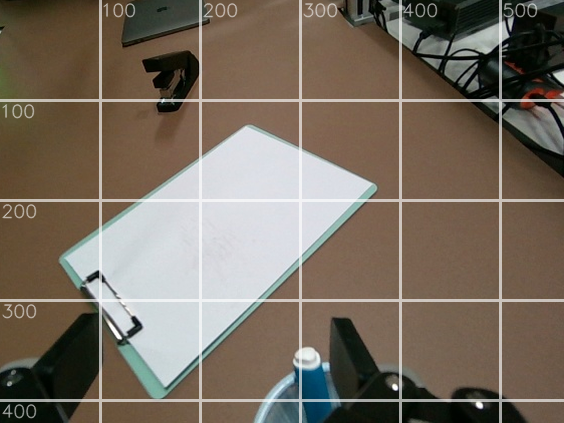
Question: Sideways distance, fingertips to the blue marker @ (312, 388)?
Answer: Right: 1.8in

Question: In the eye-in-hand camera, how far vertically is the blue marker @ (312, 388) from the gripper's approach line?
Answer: Down: 2.1in

